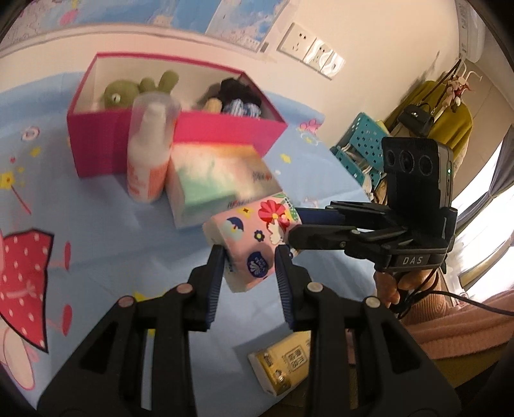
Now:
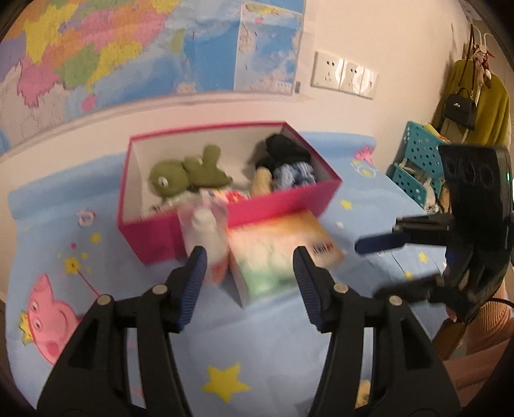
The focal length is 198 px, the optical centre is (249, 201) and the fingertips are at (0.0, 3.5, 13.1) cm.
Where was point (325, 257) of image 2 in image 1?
[263, 183]
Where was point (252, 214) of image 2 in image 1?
[198, 132]
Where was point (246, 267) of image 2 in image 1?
[185, 175]
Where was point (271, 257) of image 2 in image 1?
[211, 171]
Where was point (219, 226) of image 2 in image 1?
[166, 128]
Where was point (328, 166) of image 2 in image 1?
[276, 112]
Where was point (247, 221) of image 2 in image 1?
[192, 139]
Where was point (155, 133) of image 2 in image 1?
[121, 53]
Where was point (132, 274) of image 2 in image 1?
[65, 187]
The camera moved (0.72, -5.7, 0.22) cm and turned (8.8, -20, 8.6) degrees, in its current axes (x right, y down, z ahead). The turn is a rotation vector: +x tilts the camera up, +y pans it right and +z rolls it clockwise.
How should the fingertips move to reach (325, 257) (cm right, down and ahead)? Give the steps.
Same point in image 1: (263, 183)
Lens distortion: too large to triangulate
Depth ≈ 20.7 cm
Right of the camera ≈ 8.7 cm
Down from the camera ≈ 6.3 cm
From the fingertips = (right, down, depth) − fingertips = (8.7, 6.3, 20.7) − (0.0, 3.5, 13.1) = (8.7, 2.8, 7.6) cm
Between the fingers? no
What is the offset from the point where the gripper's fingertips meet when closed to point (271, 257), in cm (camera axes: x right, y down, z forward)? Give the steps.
Same point in image 1: (211, 171)
Lens distortion: small
Corrected for the turn = (211, 171) rotated by (-8.8, 20, -8.6) degrees = (279, 203)
Shift in y = 203 − 257 = -54 px
Pixels from centre = 203 − 201 = 2 px
Depth = (focal length × move down − pixels from centre × move ahead) ÷ shift = (198 × (-5.7) − 2 × 0.22) ÷ (-54) = (-1128.6 − 0.44) ÷ (-54) = -1129.04 ÷ (-54) = 20.9 cm
Right of the camera ≈ 2.5 cm
Down from the camera ≈ 6.0 cm
From the fingertips = (right, down, depth) − fingertips = (2.5, 6.0, 20.9) − (0.0, 3.5, 13.1) = (2.5, 2.5, 7.8) cm
Between the fingers? no
